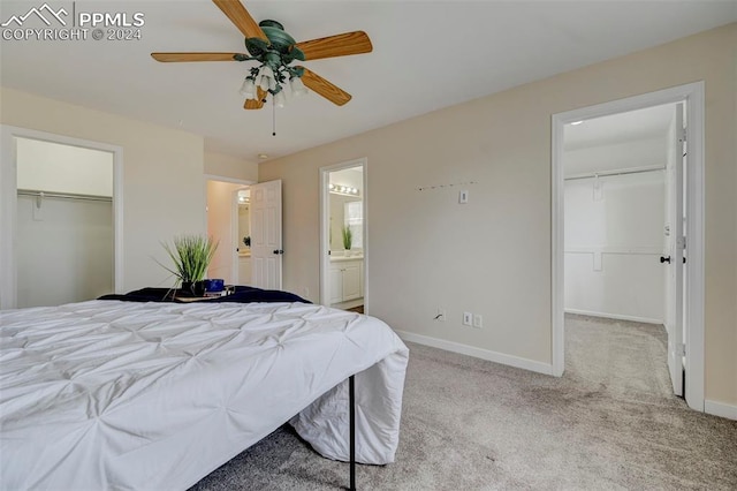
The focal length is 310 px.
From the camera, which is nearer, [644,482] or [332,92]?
[644,482]

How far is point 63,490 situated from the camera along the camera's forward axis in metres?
0.59

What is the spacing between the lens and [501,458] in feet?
5.28

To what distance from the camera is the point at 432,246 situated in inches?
130

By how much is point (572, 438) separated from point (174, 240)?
4141 mm

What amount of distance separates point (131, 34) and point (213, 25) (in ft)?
1.91

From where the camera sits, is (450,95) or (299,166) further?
(299,166)

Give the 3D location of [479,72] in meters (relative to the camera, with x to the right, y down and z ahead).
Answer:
(0.90, -1.40, 2.50)

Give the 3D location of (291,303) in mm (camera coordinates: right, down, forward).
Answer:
(-435, 331, 1766)

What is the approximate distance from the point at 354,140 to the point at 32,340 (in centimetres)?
350

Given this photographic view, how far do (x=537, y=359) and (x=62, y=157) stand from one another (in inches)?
219

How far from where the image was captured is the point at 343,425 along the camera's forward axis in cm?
159

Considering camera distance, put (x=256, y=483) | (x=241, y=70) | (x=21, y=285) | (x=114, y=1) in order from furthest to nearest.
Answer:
(x=21, y=285) → (x=241, y=70) → (x=114, y=1) → (x=256, y=483)

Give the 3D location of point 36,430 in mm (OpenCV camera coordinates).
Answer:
(-627, 349, 586)

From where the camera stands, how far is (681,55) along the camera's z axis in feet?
6.91

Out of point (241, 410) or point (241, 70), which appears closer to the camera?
point (241, 410)

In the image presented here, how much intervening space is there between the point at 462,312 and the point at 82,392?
2.89 metres

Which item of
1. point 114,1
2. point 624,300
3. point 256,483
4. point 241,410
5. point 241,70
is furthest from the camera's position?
point 624,300

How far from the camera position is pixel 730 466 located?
5.10 feet

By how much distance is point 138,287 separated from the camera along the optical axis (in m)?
3.48

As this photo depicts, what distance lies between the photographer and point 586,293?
4.61m

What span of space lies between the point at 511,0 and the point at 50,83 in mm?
3636

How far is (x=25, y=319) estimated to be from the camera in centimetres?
137
